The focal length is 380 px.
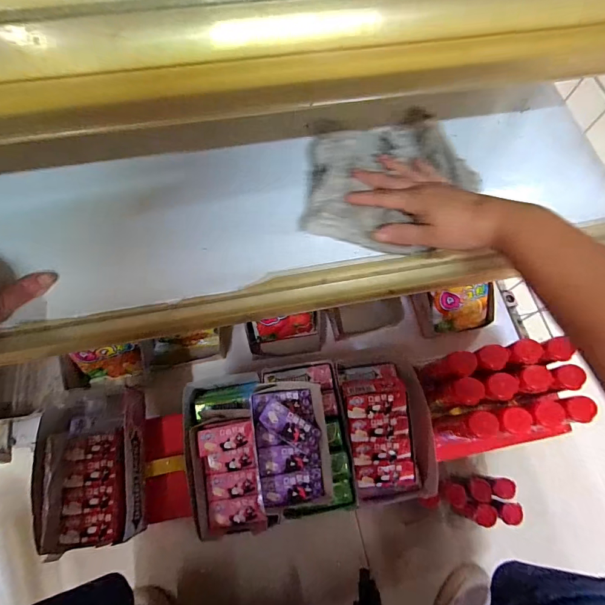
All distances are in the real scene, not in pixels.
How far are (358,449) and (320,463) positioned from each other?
4.6 centimetres

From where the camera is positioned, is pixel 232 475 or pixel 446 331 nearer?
pixel 232 475

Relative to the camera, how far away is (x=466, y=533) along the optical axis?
25.15 inches

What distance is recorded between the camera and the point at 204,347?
0.588 meters

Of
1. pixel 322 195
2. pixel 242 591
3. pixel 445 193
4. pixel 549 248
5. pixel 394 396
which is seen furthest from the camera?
pixel 242 591

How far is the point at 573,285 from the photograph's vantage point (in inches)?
10.43

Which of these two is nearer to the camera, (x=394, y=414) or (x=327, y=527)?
(x=394, y=414)

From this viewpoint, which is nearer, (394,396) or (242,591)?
(394,396)

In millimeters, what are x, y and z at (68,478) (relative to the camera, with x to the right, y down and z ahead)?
(-263, 198, 427)

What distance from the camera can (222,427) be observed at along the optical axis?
0.431 m

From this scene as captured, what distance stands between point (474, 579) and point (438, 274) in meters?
0.517

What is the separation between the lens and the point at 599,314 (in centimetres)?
25.0

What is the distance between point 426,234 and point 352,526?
0.535 metres

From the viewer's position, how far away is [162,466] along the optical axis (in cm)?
45.5

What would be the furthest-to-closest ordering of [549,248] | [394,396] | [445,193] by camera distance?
[394,396] → [445,193] → [549,248]

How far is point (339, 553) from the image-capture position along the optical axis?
2.060 feet

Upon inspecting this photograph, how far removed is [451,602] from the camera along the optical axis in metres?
0.572

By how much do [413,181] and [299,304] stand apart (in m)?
0.167

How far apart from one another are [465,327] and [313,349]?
24.7 cm

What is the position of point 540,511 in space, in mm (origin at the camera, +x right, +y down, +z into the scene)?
(400, 351, 637)

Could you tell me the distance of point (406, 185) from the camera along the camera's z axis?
0.375 meters

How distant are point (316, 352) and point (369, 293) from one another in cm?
24.6

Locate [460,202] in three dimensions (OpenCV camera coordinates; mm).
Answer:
(140, -89, 336)
